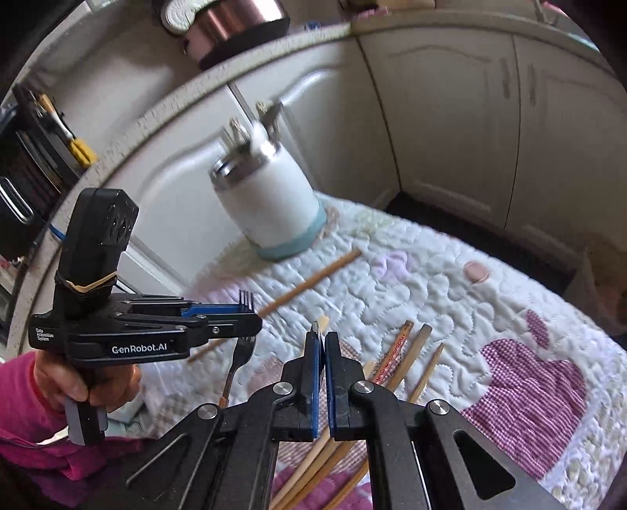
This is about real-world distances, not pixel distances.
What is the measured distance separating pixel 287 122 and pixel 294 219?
0.38 m

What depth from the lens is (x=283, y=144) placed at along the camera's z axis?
20.17 inches

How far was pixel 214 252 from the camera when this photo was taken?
526mm

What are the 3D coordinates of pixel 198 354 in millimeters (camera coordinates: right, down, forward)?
(-141, 92, 257)

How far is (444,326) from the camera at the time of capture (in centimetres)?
17.5

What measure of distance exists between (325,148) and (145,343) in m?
0.64

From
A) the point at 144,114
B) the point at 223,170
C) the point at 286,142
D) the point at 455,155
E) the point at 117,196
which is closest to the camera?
the point at 117,196

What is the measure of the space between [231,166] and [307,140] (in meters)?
0.42

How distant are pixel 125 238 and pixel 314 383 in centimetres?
18.3

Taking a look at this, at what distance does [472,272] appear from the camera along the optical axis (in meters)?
0.18

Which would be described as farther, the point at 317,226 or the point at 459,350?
the point at 317,226

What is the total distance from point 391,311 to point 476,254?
0.340 ft

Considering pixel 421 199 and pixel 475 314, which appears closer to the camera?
pixel 475 314

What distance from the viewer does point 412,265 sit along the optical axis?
0.703 ft

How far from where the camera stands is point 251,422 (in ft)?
0.20

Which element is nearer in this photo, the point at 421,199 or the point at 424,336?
the point at 424,336

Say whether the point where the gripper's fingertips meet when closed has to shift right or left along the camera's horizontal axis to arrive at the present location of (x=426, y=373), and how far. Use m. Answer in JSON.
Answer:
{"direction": "right", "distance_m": 0.083}

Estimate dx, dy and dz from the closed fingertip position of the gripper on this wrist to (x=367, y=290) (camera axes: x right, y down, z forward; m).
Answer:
(0.048, -0.025, 0.092)

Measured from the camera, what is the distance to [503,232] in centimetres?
65.6

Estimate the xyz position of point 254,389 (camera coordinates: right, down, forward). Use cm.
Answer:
(-5.7, 10.4, 20.5)

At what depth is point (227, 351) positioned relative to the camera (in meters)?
0.24

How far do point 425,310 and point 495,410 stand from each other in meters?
0.11

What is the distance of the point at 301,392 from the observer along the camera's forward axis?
7.9 cm

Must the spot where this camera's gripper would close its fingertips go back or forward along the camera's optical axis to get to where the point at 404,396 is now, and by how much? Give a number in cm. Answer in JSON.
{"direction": "forward", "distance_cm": 3.0}

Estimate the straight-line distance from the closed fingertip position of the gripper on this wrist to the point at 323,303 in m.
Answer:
0.10

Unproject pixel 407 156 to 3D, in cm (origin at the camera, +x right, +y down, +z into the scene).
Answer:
(33.5, -44.3, 75.7)

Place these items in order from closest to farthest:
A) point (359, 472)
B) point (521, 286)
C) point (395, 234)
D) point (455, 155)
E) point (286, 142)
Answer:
1. point (359, 472)
2. point (521, 286)
3. point (395, 234)
4. point (286, 142)
5. point (455, 155)
